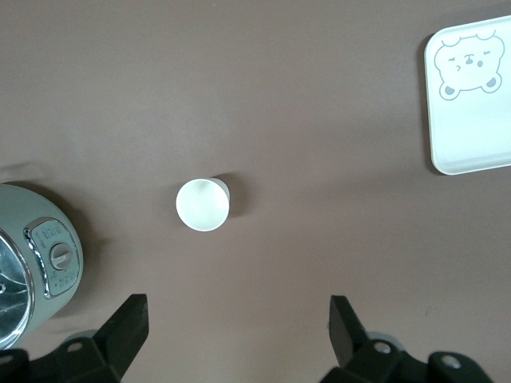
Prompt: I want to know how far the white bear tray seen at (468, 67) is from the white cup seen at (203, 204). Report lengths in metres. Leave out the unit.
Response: 0.452

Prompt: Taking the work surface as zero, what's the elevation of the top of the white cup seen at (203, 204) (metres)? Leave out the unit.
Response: 0.090

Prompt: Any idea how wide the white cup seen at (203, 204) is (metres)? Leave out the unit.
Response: 0.076

